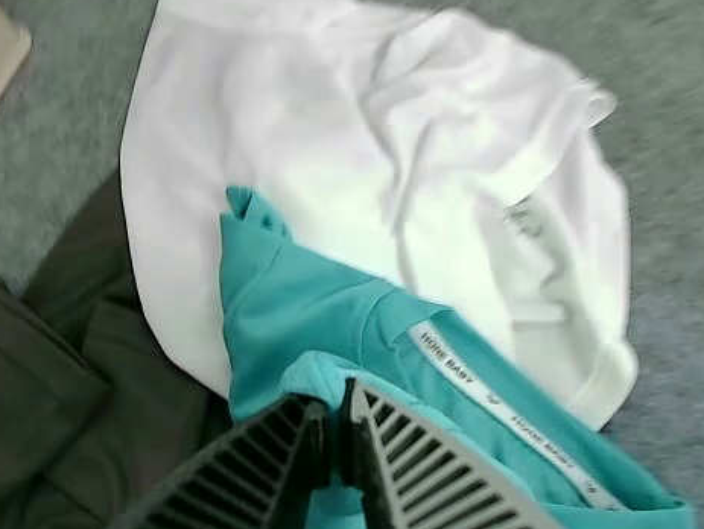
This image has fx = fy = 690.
> I want to know how far the dark shirt @ (5, 433) is from the camera. Measure in centimetres. Return JSON.
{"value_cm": 28.6}
> Can you tell if point (494, 58) is closer to the camera than point (659, 323)? Return JSON.
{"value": false}
> Taking 18 cm as the threshold, is the white shirt @ (370, 143) beyond it from the camera? Return JSON.
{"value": true}
> closer to camera: point (40, 93) or point (656, 347)? Return JSON.
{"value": "point (656, 347)"}
> Check whether the distance from the camera to point (95, 479) is below 12 cm. Return JSON.
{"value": false}
> How far is point (376, 221) from me, looking through this camera in centimetres? Return JSON.
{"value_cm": 31.2}
> camera to point (78, 342) distance pls
Measure in centimetres. Return JSON.
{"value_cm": 30.7}
